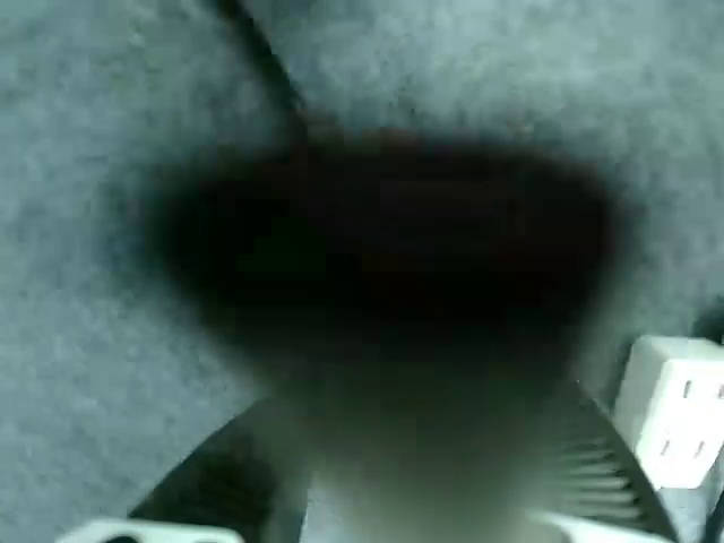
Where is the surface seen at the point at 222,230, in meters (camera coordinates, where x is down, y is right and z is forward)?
(-0.013, -0.048, 0.159)

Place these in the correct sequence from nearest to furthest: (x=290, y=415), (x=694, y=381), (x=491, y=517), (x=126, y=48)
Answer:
(x=491, y=517)
(x=290, y=415)
(x=126, y=48)
(x=694, y=381)

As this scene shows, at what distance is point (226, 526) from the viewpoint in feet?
0.253

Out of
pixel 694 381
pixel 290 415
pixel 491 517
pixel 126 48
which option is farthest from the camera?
pixel 694 381

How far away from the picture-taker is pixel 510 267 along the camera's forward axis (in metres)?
0.173

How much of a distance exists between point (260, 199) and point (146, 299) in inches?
1.92

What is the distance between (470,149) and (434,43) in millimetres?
33

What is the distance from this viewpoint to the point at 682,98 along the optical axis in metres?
0.165

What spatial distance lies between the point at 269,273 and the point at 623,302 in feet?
0.406

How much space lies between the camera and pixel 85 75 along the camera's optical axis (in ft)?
0.474

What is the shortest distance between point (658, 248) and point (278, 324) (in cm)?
13.3

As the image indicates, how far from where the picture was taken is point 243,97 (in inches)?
5.92

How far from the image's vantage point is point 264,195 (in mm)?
158

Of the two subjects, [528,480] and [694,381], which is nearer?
[528,480]

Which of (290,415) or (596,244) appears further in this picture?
(596,244)

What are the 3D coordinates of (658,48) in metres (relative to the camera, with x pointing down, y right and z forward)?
(-0.070, 0.089, 0.160)

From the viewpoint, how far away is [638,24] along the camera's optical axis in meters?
0.157

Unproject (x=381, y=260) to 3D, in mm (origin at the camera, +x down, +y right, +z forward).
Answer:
(-4, 2, 168)

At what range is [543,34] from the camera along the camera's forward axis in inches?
6.11

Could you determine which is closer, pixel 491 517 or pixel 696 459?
pixel 491 517

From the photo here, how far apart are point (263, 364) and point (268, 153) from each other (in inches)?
2.75

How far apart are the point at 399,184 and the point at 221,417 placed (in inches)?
3.95

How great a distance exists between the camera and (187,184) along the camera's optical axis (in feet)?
0.508
